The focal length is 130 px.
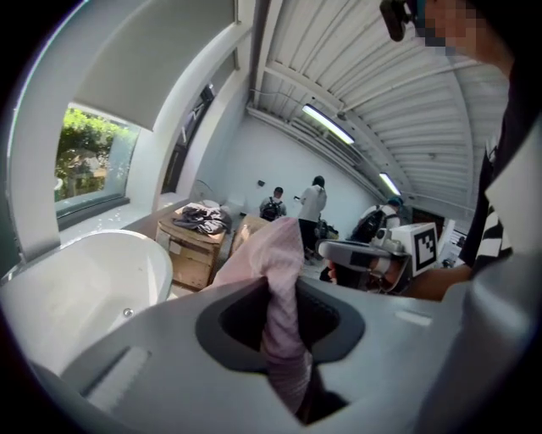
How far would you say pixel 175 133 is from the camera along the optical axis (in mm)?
769

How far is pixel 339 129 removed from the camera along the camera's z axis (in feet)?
6.058

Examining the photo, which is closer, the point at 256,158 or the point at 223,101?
the point at 223,101

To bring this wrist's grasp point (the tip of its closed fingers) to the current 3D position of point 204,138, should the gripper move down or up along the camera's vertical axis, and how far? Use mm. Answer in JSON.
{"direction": "up", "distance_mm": 1102}

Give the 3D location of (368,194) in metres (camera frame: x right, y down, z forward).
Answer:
(3.398, -0.757, 3.863)

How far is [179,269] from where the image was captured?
800 millimetres

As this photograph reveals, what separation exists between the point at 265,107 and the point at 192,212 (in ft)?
10.179

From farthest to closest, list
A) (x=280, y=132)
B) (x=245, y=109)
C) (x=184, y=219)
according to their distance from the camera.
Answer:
(x=280, y=132) > (x=245, y=109) > (x=184, y=219)

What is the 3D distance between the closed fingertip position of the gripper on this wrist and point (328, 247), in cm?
8.9

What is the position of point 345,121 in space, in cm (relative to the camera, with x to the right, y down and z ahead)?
(138.1, -180.6, 191.4)

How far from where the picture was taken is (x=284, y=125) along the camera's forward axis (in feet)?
8.081

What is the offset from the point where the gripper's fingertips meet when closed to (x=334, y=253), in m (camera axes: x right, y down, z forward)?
(0.077, -0.001, 0.051)

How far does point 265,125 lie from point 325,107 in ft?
4.911

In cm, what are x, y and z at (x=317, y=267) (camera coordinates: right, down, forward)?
(84.6, 98.7, 226.6)

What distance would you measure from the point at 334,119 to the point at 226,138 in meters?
2.145

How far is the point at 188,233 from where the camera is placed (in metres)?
0.776

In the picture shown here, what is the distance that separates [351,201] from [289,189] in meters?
2.179

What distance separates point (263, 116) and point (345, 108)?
5.619ft

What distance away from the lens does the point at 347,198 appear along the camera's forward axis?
12.205 feet

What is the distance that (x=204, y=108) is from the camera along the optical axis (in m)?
1.298

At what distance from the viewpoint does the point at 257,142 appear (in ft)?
9.290

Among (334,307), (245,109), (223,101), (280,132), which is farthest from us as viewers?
(280,132)

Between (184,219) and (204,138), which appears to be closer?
(184,219)

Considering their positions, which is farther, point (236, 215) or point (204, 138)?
point (236, 215)

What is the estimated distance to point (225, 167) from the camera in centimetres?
283.8

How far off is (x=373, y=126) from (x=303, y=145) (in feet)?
5.580

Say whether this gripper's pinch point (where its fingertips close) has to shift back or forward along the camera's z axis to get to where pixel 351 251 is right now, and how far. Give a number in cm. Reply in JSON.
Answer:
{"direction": "forward", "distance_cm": 4.1}
